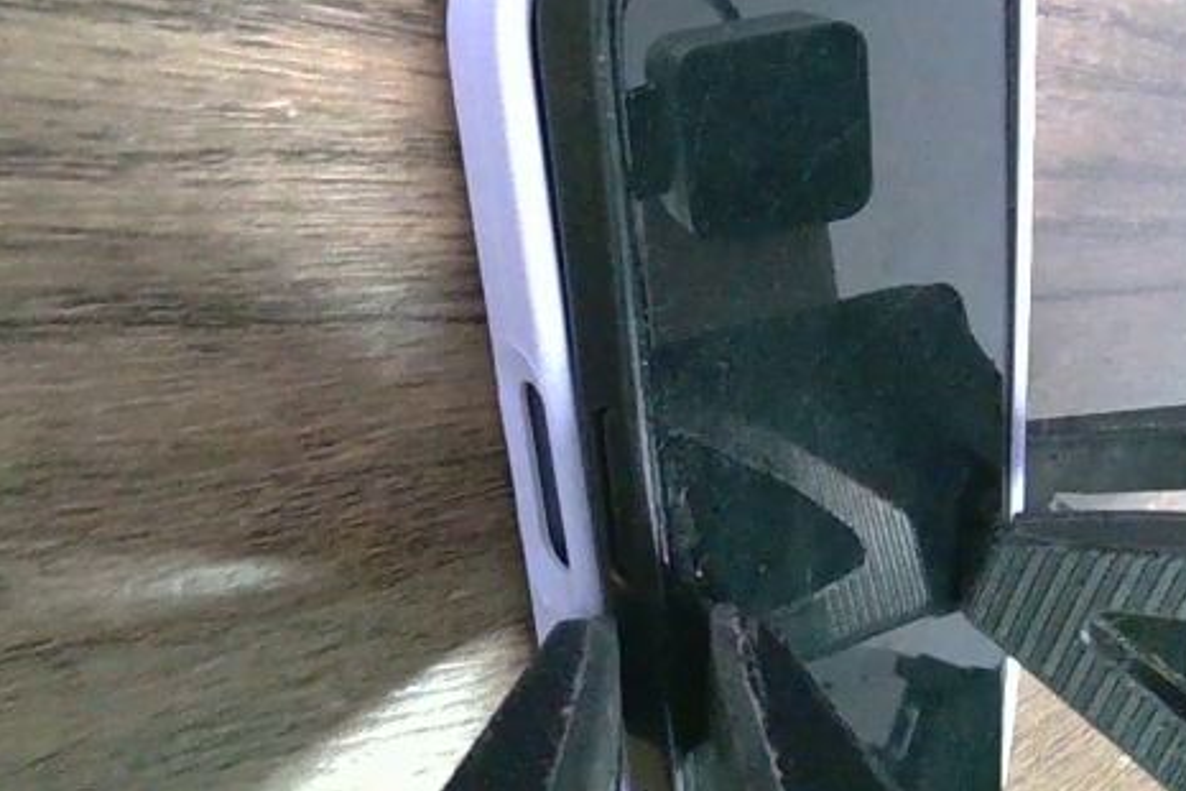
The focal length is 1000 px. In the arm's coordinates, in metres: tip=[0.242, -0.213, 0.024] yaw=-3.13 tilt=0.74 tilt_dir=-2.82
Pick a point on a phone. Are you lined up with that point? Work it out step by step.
Phone: pixel (827, 279)
Going straight down, the gripper lands at: (664, 676)
Error right in the picture ≈ 0.023 m
Error up in the picture ≈ 0.036 m
Picture right, in the arm's axes = (cos(yaw), sin(yaw)) = (cos(-3.13), sin(-3.13)) = (-1.000, -0.012)
Picture up, in the arm's axes = (-sin(yaw), cos(yaw)) = (0.012, -1.000)
Move = error right * picture right + error up * picture up = 0.023 * (-1.000, -0.012) + 0.036 * (0.012, -1.000) = (-0.023, -0.036) m
Target = tip + move = (0.242, -0.213) + (-0.023, -0.036) = (0.219, -0.249) m
Distance to move = sqrt((-0.023)^2 + (-0.036)^2) = 0.043 m
Lined up (within 0.02 m)? 0.043 >= 0.02, so no
